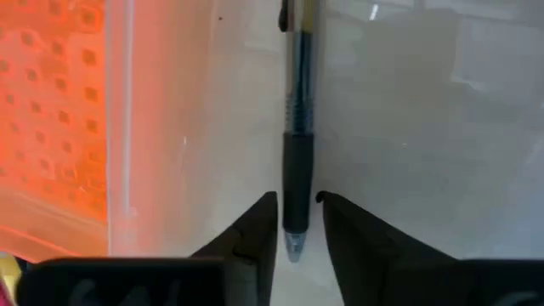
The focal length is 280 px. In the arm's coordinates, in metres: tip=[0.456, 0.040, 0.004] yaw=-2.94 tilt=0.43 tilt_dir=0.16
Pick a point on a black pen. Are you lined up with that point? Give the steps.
Black pen: at (298, 127)
Spot straight below the gripper: (300, 201)
Error right in the picture ≈ 0.000 m
Error up in the picture ≈ 0.031 m
Picture right, in the arm's axes = (cos(yaw), sin(yaw)) = (cos(-2.94), sin(-2.94)) = (-0.980, -0.200)
Picture up, in the arm's axes = (-sin(yaw), cos(yaw)) = (0.200, -0.980)
Move = error right × picture right + error up × picture up = 0.000 × (-0.980, -0.200) + 0.031 × (0.200, -0.980) = (0.006, -0.030) m
New position = tip + move = (0.456, 0.040) + (0.006, -0.030) = (0.462, 0.010) m
Length of the move = √(0.006² + (-0.030)²) = 0.031 m
Lined up (within 0.02 m)? 0.031 ≥ 0.02, so no
